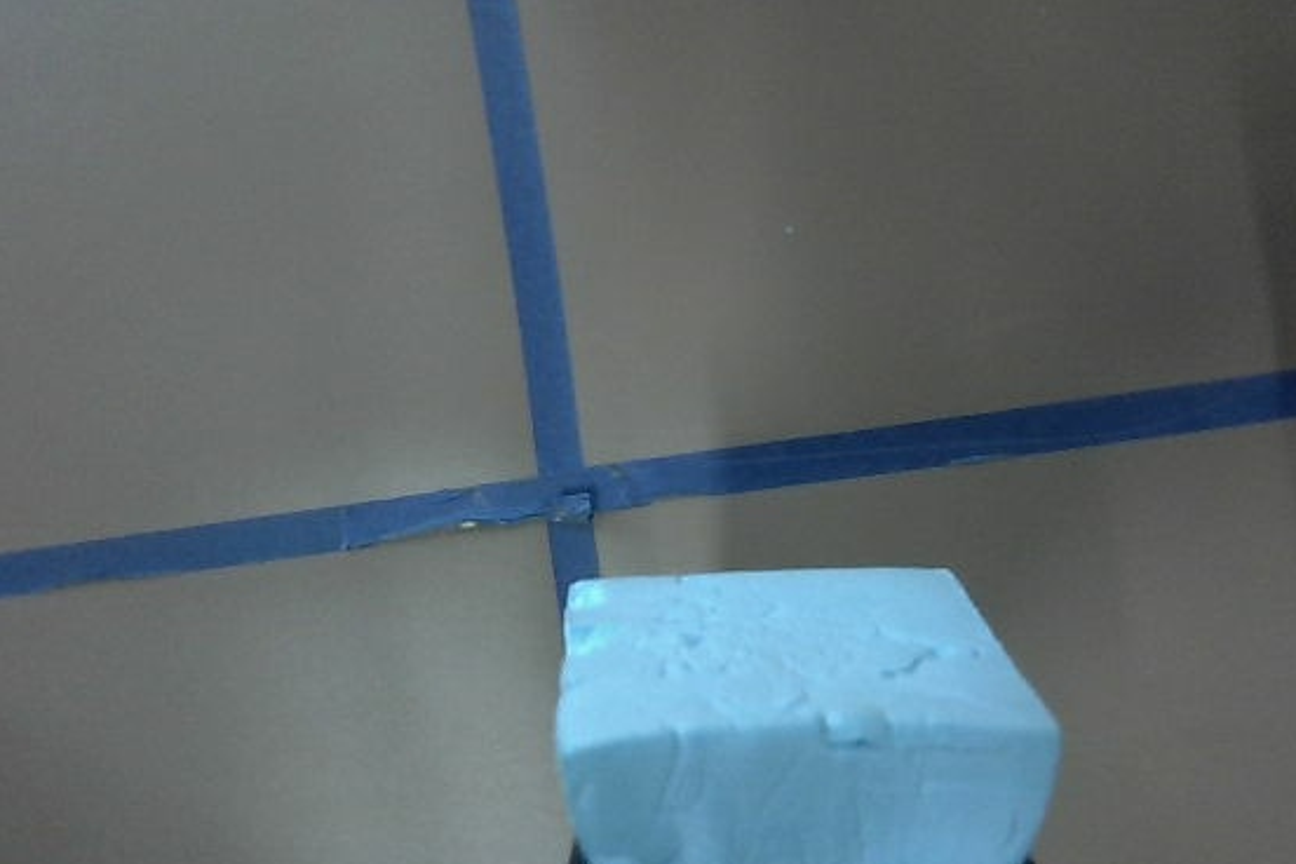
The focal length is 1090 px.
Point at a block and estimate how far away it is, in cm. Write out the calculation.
Location: (808, 757)
Edge pixels: (569, 808), (1043, 808)
Apparent size = 1043 − 569 = 474 px
True size ≈ 5.6 cm
Distance = focal length × true size / apparent size = 1090 × 5.6 / 474 = 12.9 cm
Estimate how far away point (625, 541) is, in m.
0.235
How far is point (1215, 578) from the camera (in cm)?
22.9
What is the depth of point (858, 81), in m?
0.223
